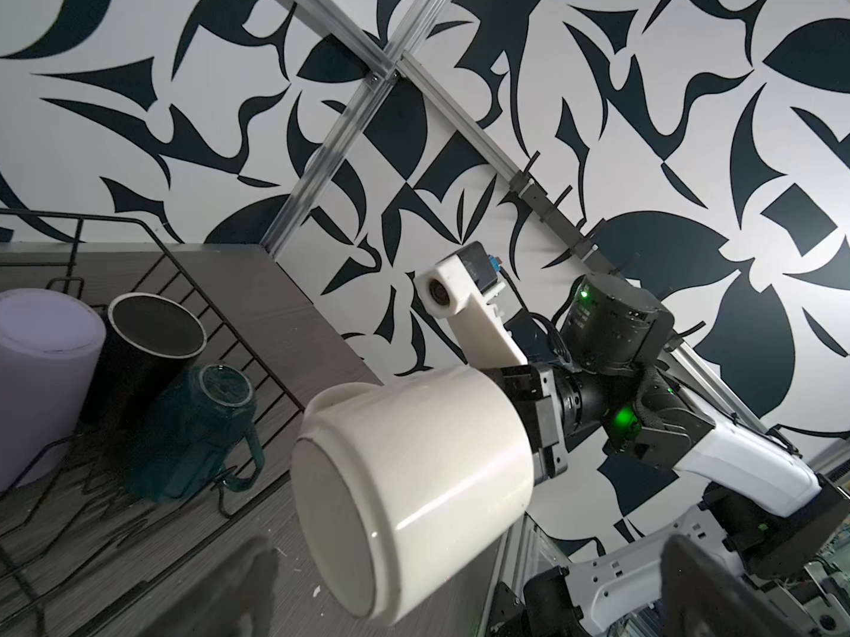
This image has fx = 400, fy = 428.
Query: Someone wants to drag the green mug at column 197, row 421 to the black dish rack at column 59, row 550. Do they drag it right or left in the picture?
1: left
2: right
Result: 1: left
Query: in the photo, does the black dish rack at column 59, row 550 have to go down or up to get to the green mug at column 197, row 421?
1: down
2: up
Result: 2: up
